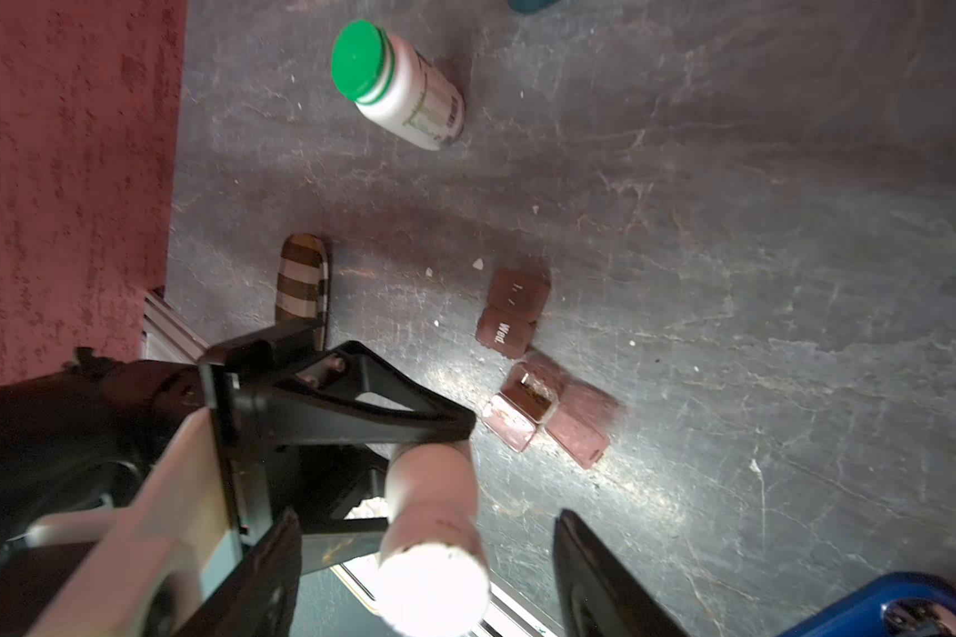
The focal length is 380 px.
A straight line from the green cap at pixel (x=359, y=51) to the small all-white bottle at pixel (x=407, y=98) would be 3.8 cm long.
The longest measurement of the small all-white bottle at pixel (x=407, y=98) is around 10.8 cm.
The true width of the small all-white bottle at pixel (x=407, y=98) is 5.0 cm.
